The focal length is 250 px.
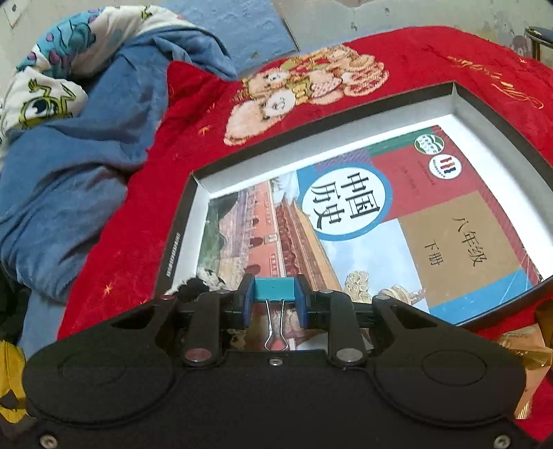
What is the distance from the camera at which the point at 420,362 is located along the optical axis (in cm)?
4.7

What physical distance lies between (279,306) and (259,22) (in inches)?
34.55

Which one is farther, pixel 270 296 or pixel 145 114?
pixel 145 114

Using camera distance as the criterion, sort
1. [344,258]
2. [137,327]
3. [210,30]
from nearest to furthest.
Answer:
[137,327]
[344,258]
[210,30]

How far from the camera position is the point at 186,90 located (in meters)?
0.520

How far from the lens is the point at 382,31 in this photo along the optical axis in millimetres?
675

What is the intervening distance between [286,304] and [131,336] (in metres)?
0.102

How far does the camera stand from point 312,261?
7.28 inches

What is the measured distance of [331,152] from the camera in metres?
0.250

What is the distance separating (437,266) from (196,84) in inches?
23.24

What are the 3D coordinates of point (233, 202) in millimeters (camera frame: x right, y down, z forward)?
(-44, -15, 267)

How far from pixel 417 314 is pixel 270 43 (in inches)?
35.67

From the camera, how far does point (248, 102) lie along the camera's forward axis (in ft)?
1.481

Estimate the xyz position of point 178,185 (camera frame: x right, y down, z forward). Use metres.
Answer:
(-0.141, -0.047, 0.359)

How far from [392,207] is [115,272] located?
12.71 inches

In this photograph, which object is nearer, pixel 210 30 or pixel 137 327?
pixel 137 327

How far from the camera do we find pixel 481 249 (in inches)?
4.99

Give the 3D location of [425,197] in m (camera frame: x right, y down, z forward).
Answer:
(0.115, -0.015, 0.172)

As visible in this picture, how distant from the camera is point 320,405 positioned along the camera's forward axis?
4.0 cm

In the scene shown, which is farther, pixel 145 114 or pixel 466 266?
pixel 145 114

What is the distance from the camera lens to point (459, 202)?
0.155 meters

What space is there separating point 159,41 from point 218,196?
50.3 centimetres

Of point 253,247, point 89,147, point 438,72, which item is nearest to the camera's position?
point 253,247
